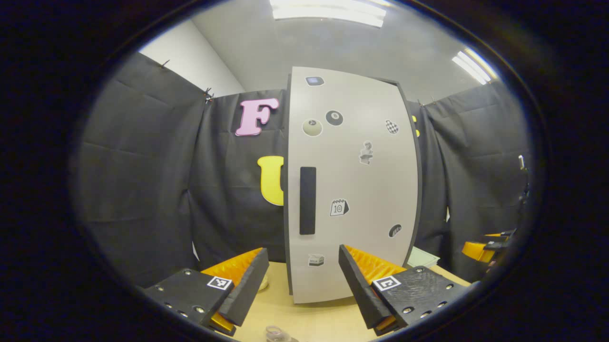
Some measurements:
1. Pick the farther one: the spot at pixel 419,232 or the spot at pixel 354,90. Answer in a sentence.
Between the spot at pixel 419,232 and the spot at pixel 354,90, the object deeper in the scene is the spot at pixel 419,232.
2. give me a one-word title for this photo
Door
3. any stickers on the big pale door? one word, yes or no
Yes
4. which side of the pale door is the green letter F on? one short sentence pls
The F is pink rather than green, and it's to the left of the door.
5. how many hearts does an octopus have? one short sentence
An octopus has three hearts.
